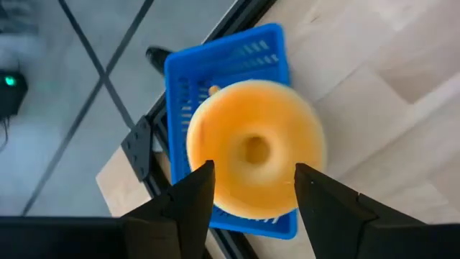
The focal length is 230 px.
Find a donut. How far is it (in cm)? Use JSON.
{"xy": [254, 132], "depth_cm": 13.4}
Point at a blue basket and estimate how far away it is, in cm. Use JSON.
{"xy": [243, 57], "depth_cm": 20.2}
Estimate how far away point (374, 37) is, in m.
0.182
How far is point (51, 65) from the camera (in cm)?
215.5
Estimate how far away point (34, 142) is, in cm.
236.5
